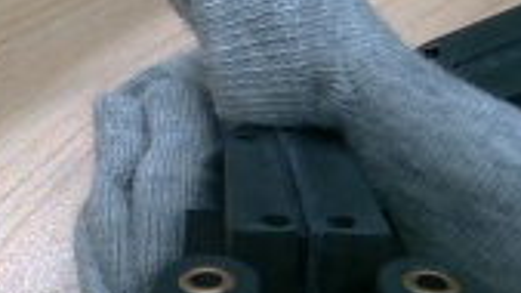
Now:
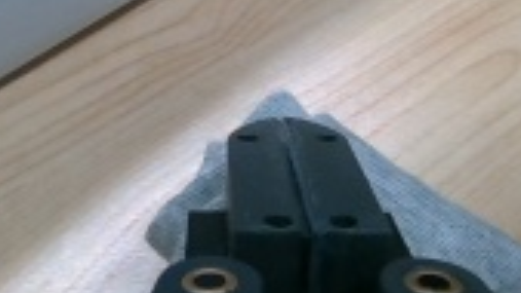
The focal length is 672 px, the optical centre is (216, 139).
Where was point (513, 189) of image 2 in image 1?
hidden
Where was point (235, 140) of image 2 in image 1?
on the gripper
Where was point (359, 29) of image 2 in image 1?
out of view
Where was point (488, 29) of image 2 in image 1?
out of view
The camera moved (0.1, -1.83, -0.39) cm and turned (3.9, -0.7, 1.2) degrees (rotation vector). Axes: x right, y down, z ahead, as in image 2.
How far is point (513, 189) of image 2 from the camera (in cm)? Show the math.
Match in image 1: hidden, so can't triangulate
Depth by eye ≈ 14.9 cm
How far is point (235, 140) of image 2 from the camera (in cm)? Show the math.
Match in image 1: it moves with the camera, so can't triangulate
Depth by eye ≈ 10.3 cm
